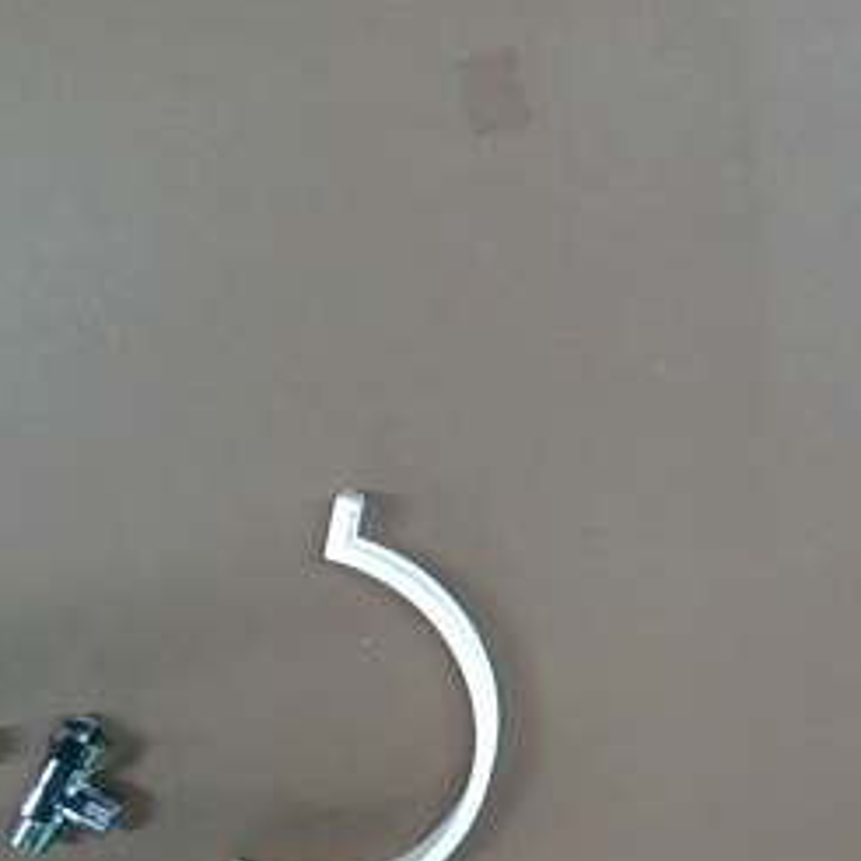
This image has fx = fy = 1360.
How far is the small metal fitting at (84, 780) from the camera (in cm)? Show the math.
Actual span ≈ 5.4 cm
Edge pixels: (55, 844), (107, 733)
Apparent span = √((107 − 55)² + (844 − 733)²) = 123 px
Depth = focal length × actual span / apparent span = 1360 × 5.4 / 123 = 59.7 cm
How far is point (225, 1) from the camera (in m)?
0.52
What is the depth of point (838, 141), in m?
0.53
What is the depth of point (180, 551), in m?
0.56
